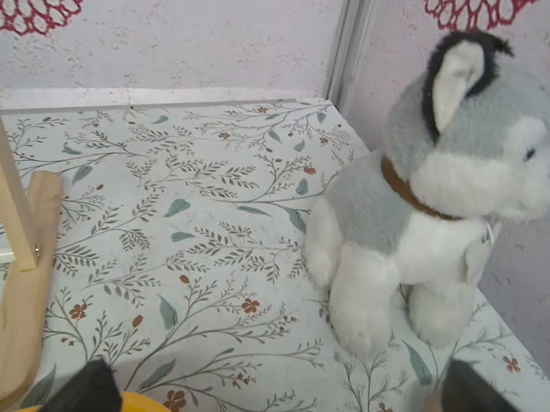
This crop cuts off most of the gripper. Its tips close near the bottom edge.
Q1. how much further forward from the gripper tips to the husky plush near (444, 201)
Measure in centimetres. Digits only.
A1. 15.0

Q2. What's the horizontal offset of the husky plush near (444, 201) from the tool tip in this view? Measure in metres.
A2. right by 0.106

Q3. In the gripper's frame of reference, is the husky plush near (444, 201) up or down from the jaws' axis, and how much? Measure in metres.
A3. down by 0.040

